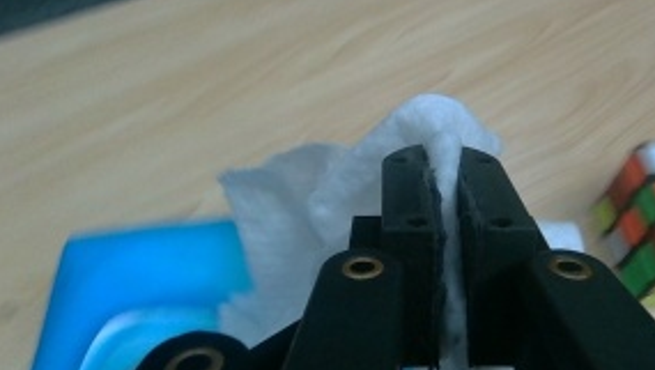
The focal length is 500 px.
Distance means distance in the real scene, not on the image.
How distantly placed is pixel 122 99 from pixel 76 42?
0.229 feet

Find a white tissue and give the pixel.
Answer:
(306, 191)

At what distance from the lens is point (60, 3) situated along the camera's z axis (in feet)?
4.597

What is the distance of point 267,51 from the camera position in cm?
34.1

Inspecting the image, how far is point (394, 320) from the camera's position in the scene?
0.202ft

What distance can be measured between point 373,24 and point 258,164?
0.143 m

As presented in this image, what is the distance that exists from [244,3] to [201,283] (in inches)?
10.20

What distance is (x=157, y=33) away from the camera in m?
0.357

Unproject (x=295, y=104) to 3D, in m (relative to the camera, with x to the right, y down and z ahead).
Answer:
(-0.019, -0.050, 0.312)

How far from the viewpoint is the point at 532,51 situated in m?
0.330

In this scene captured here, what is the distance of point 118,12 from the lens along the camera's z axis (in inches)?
14.66

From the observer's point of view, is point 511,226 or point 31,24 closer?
point 511,226

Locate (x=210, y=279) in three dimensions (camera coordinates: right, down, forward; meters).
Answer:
(-0.039, 0.032, 0.177)

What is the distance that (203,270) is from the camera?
179 mm

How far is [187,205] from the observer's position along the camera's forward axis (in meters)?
0.273

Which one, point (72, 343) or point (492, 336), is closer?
point (492, 336)

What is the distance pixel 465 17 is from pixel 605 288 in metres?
0.329

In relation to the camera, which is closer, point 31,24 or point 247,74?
point 247,74
